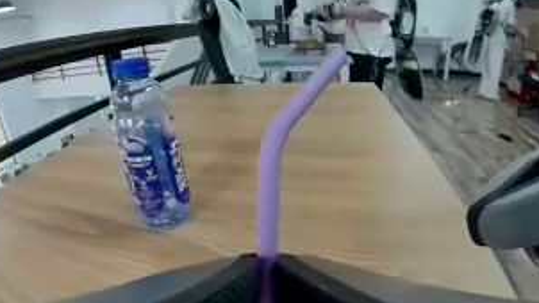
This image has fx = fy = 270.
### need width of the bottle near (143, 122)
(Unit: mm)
Just about 66 millimetres.

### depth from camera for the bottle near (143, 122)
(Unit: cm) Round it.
I'd estimate 28 centimetres.

